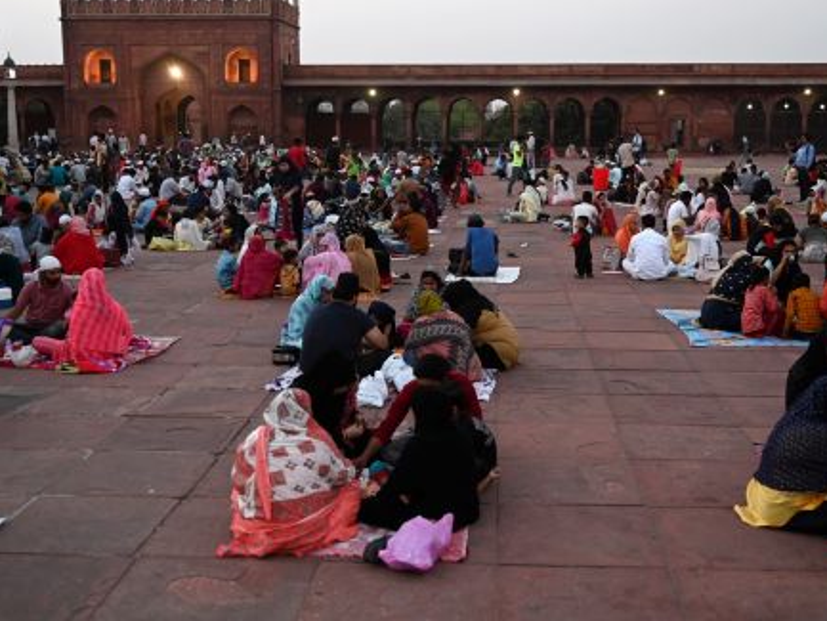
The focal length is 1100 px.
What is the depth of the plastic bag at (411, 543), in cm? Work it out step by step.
Opposite edges: (385, 542), (451, 542)
Actual span ~ 25.0 cm
Apparent span = 451 - 385 = 66 px
Distance = focal length * actual span / apparent span = 1100 * 25.0 / 66 = 416.7 cm
